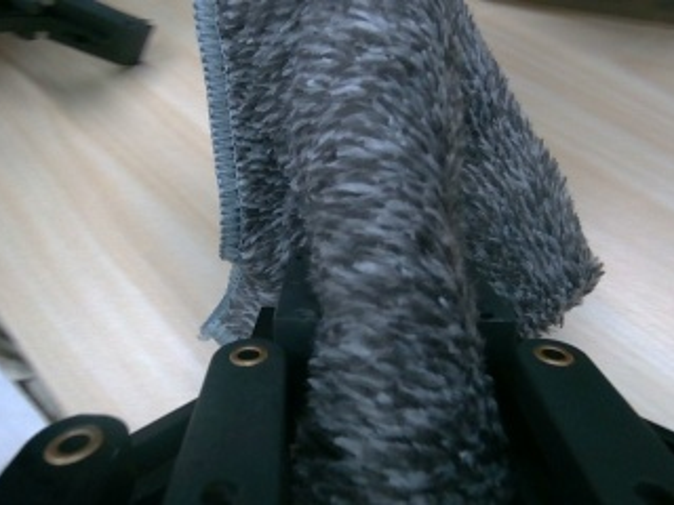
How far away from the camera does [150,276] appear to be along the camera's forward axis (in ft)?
0.549

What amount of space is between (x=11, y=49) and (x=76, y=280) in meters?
0.149

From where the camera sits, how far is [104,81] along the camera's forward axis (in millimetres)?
215

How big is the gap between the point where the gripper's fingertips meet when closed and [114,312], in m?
0.102

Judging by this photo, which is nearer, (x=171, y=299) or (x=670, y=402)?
(x=670, y=402)

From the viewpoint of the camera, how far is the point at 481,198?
0.106 m

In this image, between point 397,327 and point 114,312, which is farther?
point 114,312

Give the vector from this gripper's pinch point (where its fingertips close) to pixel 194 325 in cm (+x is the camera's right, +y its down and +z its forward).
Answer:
(-5.8, 1.7, 4.5)

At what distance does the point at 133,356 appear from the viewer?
154mm

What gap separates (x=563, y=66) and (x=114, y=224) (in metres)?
0.192

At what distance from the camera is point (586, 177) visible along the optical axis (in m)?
0.163

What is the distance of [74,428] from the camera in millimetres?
61

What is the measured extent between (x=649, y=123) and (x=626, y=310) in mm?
77

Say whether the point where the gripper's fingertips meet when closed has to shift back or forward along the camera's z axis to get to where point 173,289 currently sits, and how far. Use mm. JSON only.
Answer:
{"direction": "forward", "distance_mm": 52}

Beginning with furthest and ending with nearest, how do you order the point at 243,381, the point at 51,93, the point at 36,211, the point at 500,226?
the point at 51,93 > the point at 36,211 > the point at 500,226 > the point at 243,381

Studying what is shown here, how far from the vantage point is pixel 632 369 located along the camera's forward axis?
134 millimetres

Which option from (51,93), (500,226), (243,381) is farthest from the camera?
(51,93)

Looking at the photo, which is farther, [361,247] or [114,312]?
[114,312]

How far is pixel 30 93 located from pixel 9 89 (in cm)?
1.3

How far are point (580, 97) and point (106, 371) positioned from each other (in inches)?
7.97

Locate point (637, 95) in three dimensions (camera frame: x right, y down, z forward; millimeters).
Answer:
(116, -61, 176)

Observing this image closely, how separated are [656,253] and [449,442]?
4.80 inches

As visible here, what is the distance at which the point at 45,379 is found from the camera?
15.3 cm

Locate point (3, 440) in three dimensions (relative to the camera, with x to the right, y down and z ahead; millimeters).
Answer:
(-108, 61, 146)

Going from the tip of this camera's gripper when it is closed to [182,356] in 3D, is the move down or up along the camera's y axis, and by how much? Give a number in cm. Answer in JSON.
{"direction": "down", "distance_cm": 2.6}

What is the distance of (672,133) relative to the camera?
0.167 metres

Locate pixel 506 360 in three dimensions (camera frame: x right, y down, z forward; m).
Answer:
(0.029, 0.018, 0.077)
